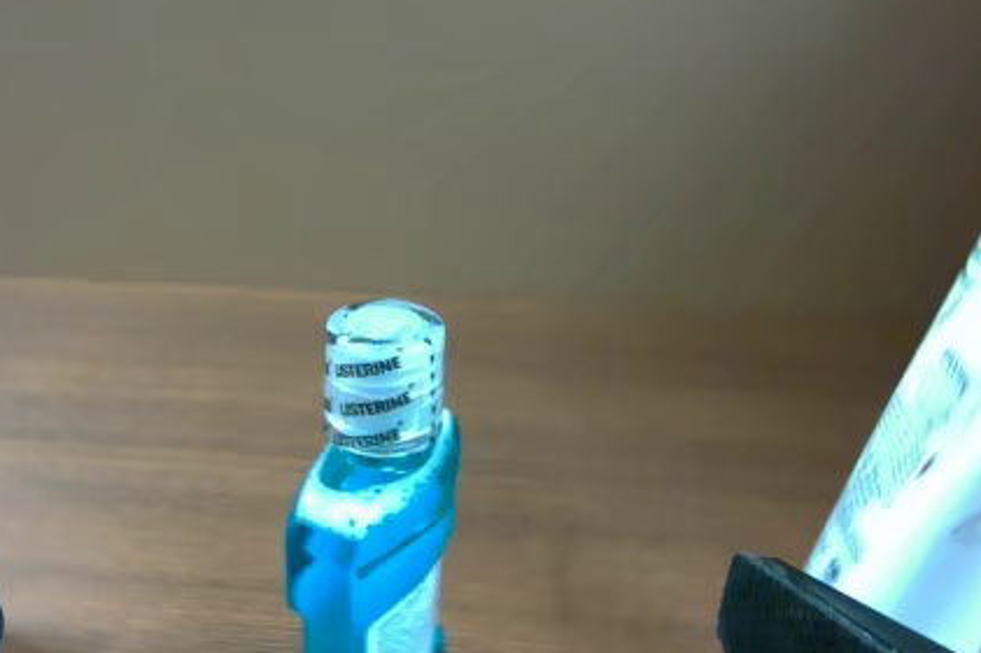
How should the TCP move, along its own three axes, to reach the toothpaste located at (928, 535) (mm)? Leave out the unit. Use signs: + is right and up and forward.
[132, -53, 71]
